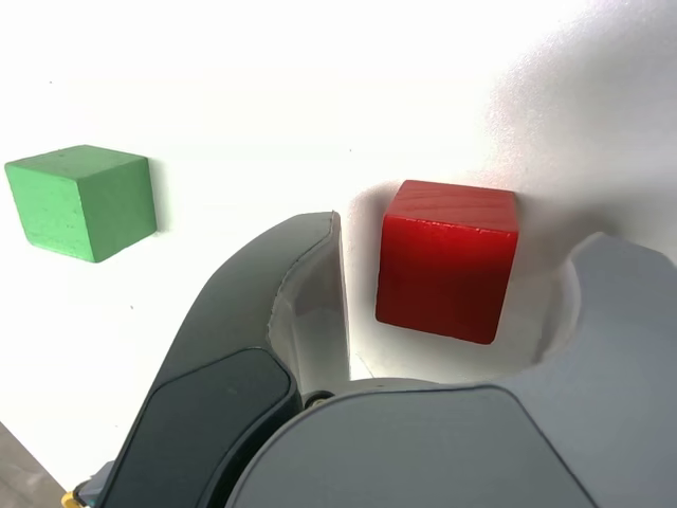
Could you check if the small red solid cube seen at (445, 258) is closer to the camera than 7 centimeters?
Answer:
No
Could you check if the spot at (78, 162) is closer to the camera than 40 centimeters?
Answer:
Yes
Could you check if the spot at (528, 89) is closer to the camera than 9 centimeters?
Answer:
No
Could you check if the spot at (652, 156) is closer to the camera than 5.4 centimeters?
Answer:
No
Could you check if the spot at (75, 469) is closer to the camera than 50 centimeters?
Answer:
Yes
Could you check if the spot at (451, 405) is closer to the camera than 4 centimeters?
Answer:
No
